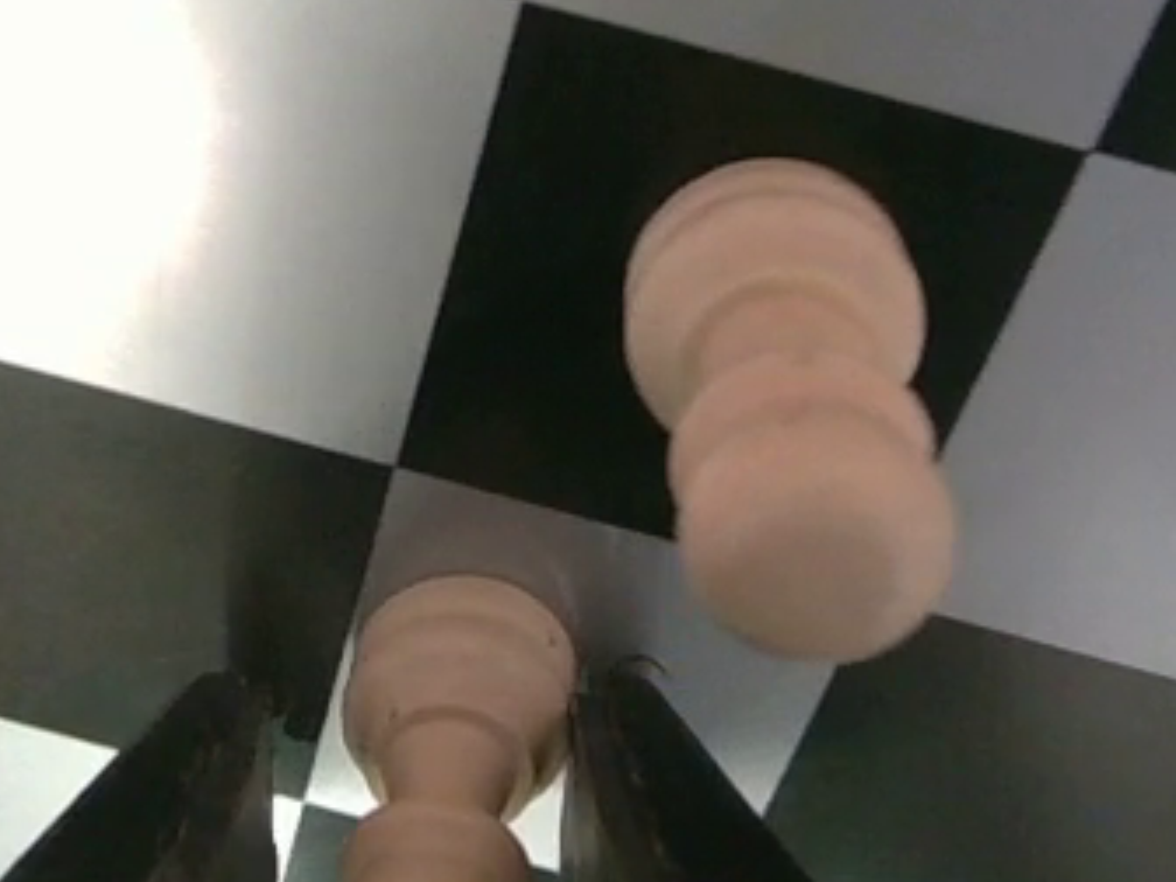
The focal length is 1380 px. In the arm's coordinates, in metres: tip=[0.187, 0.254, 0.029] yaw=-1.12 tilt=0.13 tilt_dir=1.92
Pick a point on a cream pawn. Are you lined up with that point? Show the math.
Cream pawn: pixel (446, 831)
Where the gripper would land: (429, 753)
Error right in the image ~ 0.003 m
Error up in the image ~ 0.009 m (measured in the arm's xy plane; from this camera angle, the point appears below the landing spot)
Image right, in the arm's axes = (cos(yaw), sin(yaw)) = (cos(-1.12), sin(-1.12)) = (0.436, -0.900)
Image up, in the arm's axes = (-sin(yaw), cos(yaw)) = (0.900, 0.436)
Move = error right * image right + error up * image up = 0.003 * (0.436, -0.900) + 0.009 * (0.900, 0.436) = (0.009, 0.001) m
Target = tip + move = (0.187, 0.254) + (0.009, 0.001) = (0.196, 0.255) m
Length of the move = sqrt(0.009**2 + 0.001**2) = 0.009 m
Lined up (within 0.02 m)? 0.009 < 0.02, so yes
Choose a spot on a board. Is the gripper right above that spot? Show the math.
Board: pixel (204, 166)
Where the gripper would land: (429, 753)
Error right in the image ~ -0.014 m
Error up in the image ~ 0.042 m
Image right, in the arm's axes = (cos(yaw), sin(yaw)) = (cos(-1.12), sin(-1.12)) = (0.436, -0.900)
Image up, in the arm's axes = (-sin(yaw), cos(yaw)) = (0.900, 0.436)
Move = error right * image right + error up * image up = -0.014 * (0.436, -0.900) + 0.042 * (0.900, 0.436) = (0.032, 0.031) m
Target = tip + move = (0.187, 0.254) + (0.032, 0.031) = (0.219, 0.285) m
Length of the move = sqrt(0.032**2 + 0.031**2) = 0.045 m
Lined up (within 0.02 m)? 0.045 >= 0.02, so no
